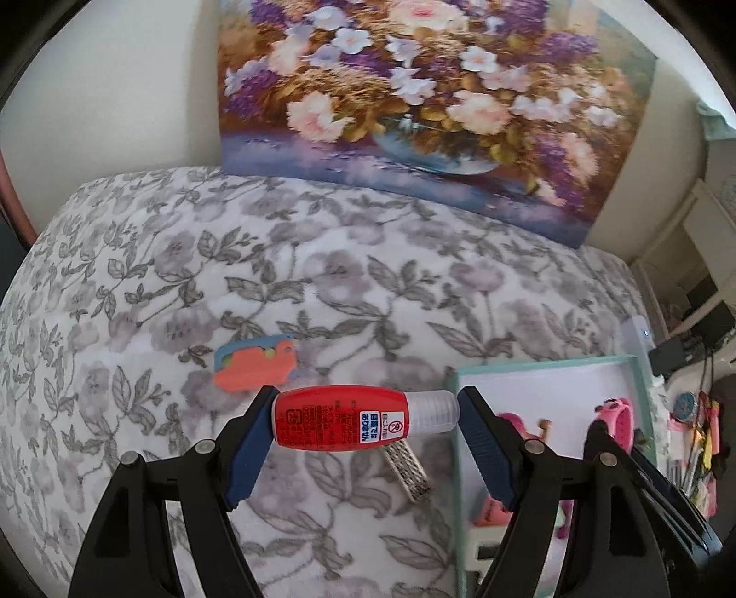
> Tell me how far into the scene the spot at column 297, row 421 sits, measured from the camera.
9.5 centimetres
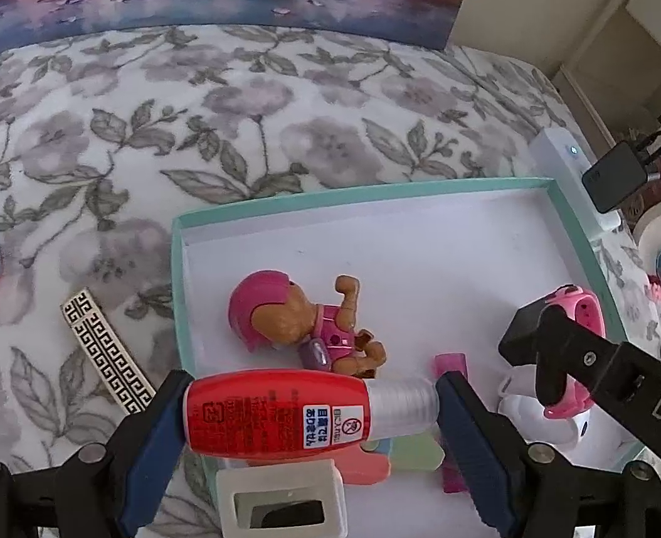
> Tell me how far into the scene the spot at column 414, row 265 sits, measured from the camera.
24.2 centimetres
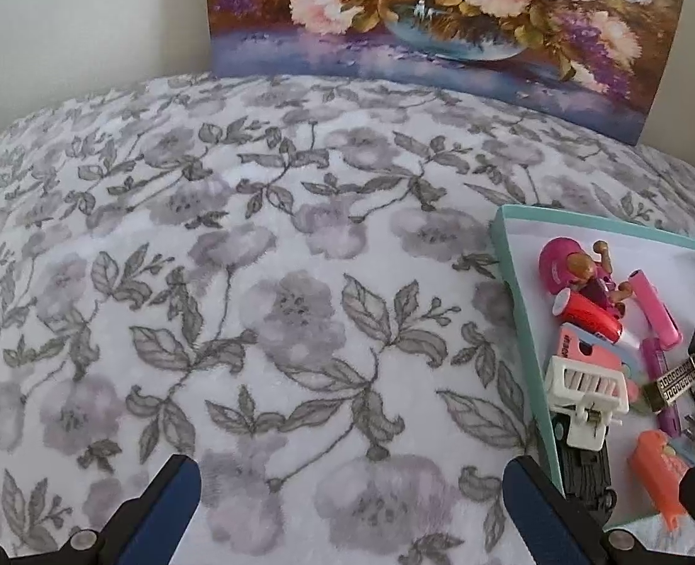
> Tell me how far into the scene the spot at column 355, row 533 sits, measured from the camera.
17.2 centimetres
